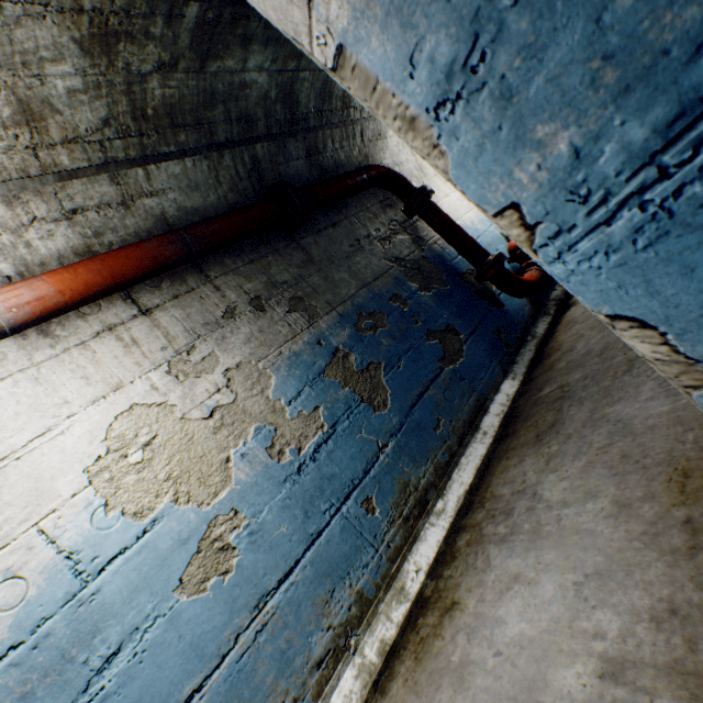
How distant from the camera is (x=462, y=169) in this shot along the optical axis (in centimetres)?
68

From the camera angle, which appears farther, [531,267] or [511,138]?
[531,267]

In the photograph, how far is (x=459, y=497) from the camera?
2.31 meters

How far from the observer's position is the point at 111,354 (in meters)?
1.95

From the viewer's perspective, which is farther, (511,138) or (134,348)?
(134,348)

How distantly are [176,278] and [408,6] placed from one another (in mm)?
2151

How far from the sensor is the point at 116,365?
1939 millimetres

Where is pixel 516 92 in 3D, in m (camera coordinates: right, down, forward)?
(0.26, -0.40, 0.54)

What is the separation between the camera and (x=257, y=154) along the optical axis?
2.82 meters

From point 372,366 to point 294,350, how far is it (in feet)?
2.00

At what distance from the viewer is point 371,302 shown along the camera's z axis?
9.88 ft

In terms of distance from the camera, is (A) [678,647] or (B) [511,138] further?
(A) [678,647]

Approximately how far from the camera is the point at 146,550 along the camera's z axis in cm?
160

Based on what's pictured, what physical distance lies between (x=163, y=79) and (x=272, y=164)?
1019 millimetres

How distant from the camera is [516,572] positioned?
4.91ft

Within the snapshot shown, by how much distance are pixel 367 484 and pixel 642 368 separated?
1.68m

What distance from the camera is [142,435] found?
1821mm

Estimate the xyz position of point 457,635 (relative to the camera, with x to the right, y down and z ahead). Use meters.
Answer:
(0.45, 1.20, 1.48)

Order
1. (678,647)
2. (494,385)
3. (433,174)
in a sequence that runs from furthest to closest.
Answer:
(433,174) → (494,385) → (678,647)

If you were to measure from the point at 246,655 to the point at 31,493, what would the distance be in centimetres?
118

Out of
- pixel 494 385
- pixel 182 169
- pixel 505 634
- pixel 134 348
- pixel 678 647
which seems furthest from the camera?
pixel 494 385

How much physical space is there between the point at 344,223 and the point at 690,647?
131 inches

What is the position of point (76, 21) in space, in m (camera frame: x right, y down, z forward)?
(-1.21, -1.46, 1.55)
